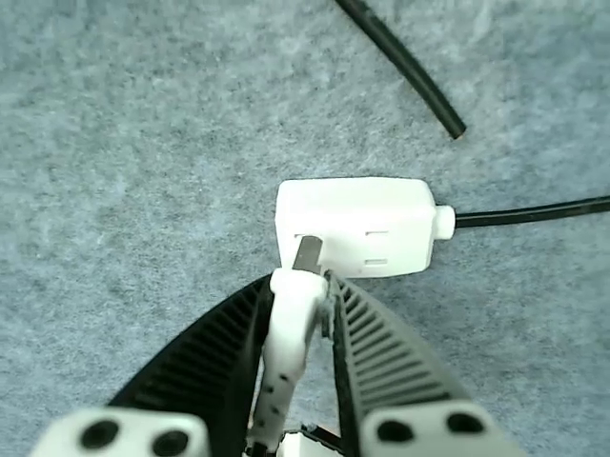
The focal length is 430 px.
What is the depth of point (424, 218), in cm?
12.9
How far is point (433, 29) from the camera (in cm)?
11.2
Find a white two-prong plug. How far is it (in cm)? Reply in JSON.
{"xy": [288, 328], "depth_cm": 11.5}
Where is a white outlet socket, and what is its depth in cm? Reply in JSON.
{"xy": [357, 228], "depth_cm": 13.2}
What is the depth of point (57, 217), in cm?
16.1
